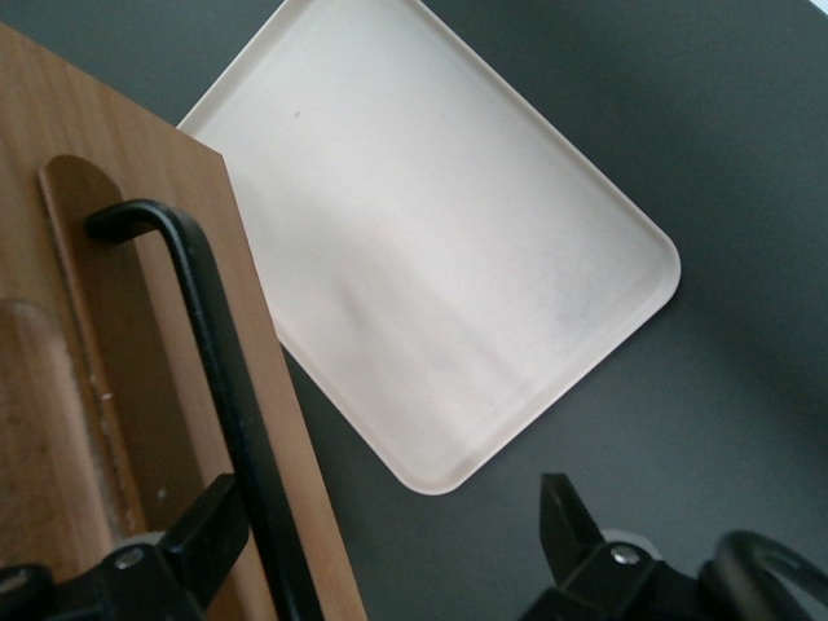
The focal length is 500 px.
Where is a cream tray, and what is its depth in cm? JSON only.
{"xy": [427, 247], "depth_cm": 39.7}
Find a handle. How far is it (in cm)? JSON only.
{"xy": [214, 364], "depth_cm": 13.9}
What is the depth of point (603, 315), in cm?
37.1
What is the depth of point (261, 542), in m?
0.133
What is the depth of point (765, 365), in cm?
35.1
